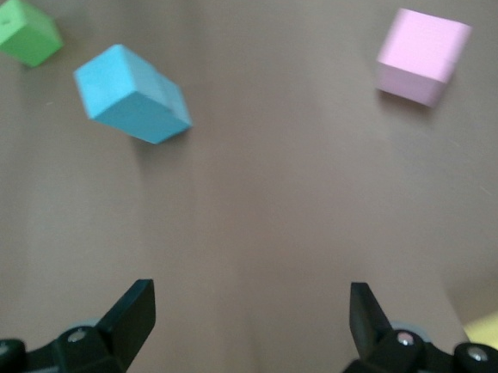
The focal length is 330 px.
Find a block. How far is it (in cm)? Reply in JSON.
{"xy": [125, 94], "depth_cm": 33.4}
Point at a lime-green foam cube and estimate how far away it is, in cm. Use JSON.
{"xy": [29, 35], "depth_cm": 48.7}
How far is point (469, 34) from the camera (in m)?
0.363
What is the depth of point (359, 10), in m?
0.401
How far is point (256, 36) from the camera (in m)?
0.433
